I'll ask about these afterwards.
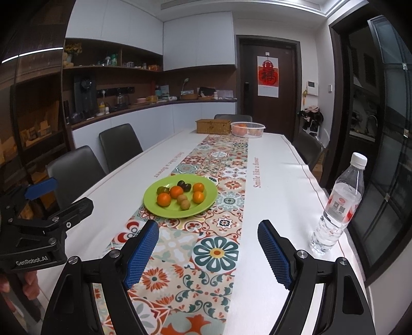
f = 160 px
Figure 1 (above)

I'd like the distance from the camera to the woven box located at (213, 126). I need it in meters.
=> About 1.15 m.
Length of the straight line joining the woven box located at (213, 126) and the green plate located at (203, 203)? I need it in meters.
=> About 0.86 m.
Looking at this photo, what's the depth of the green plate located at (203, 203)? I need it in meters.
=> About 0.42 m.
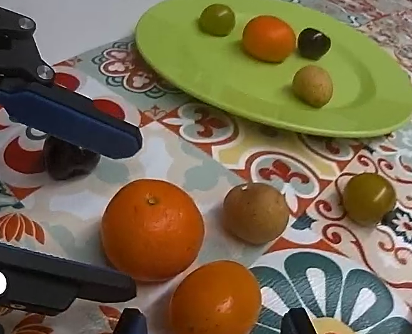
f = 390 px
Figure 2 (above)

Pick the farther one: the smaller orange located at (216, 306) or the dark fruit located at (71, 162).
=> The dark fruit.
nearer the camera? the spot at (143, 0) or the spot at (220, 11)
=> The spot at (220, 11).
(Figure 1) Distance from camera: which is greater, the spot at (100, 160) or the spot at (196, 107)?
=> The spot at (196, 107).
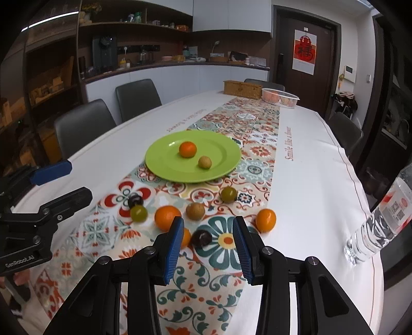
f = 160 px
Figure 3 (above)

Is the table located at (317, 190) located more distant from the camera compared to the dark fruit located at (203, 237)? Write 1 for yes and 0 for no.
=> 1
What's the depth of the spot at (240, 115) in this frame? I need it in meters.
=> About 0.63 m.
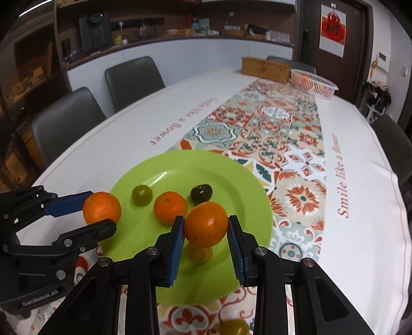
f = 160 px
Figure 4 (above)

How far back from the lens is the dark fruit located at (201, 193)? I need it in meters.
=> About 0.20 m.
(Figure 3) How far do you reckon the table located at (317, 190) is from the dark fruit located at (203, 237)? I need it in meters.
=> About 0.27 m.
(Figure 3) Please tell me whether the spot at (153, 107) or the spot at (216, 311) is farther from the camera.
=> The spot at (153, 107).
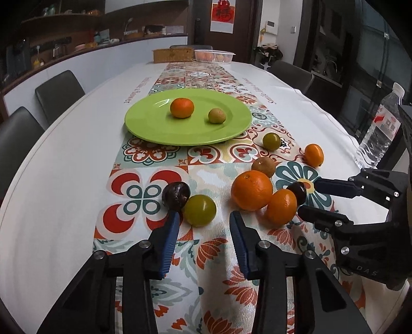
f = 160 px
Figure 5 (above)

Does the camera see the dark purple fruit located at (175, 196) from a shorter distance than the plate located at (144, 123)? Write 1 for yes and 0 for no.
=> 1
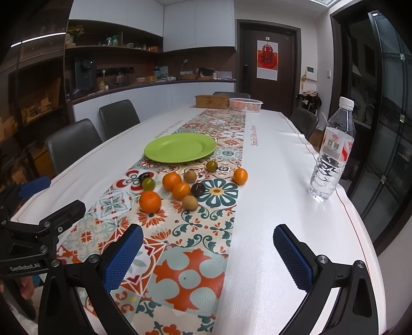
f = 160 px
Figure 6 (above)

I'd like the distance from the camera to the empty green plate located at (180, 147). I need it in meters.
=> About 0.49 m.
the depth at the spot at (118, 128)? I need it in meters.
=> About 1.09 m.
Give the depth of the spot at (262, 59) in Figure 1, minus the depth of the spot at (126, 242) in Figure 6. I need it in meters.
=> 1.77 m.
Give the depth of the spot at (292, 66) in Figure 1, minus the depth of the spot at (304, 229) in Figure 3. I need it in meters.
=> 1.54 m.
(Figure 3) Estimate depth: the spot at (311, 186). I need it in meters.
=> About 0.30 m.
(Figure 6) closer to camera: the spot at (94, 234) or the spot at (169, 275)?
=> The spot at (169, 275).
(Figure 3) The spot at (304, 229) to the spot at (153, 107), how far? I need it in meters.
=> About 1.27 m.
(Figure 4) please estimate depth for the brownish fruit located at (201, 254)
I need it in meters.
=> About 0.15 m.
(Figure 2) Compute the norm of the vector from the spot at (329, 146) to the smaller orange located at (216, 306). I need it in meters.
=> About 0.15 m.
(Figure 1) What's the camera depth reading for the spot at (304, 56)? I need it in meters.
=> About 1.50 m.
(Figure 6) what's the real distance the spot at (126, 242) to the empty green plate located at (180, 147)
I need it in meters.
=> About 0.43 m.
